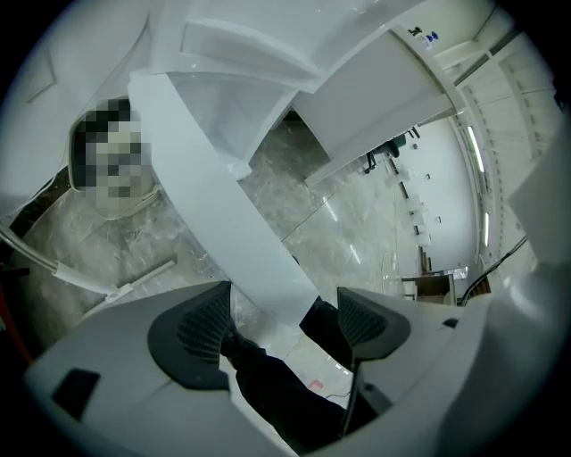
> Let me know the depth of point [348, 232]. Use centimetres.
Approx. 88.2 cm.
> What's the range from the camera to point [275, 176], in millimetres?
Approx. 629 mm.
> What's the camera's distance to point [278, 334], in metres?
Approx. 0.453 m.
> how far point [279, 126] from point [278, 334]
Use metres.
Approx. 1.106 m.
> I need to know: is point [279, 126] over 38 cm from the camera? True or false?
True.
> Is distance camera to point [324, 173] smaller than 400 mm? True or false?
False.
